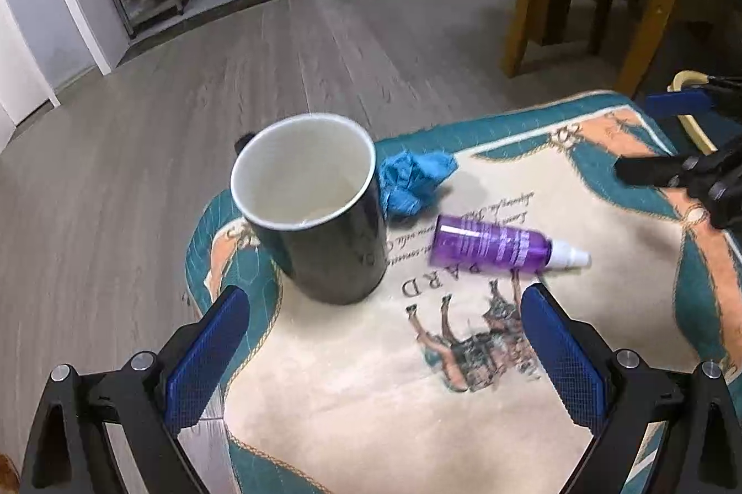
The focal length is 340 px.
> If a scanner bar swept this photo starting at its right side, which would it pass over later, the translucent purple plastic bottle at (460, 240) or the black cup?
the black cup
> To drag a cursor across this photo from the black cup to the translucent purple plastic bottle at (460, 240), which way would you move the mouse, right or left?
right
